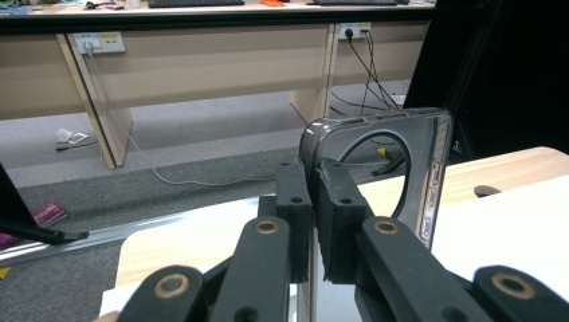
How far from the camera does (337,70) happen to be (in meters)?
1.628

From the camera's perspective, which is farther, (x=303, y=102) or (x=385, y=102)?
(x=303, y=102)

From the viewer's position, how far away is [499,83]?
47.38 inches

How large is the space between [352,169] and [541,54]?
2.913ft

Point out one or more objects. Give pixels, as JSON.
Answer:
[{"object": "case", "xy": [395, 176]}]

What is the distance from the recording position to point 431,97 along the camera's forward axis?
1.430m

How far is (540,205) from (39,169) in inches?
78.80

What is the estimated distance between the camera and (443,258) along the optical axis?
34.0cm

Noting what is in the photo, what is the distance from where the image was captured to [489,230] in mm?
377

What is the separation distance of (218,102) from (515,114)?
6.047 feet

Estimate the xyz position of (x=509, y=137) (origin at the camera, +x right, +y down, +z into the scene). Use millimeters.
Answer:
(951, -97, 1209)

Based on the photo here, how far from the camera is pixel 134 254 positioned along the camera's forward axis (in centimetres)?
35.8

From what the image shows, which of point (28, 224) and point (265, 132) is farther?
point (265, 132)

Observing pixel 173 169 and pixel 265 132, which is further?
pixel 265 132

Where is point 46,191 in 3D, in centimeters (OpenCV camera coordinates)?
(-114.8, 14.9, 139.7)

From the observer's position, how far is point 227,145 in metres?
1.771

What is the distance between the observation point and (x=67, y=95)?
1297 mm

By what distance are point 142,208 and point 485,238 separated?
51.83 inches
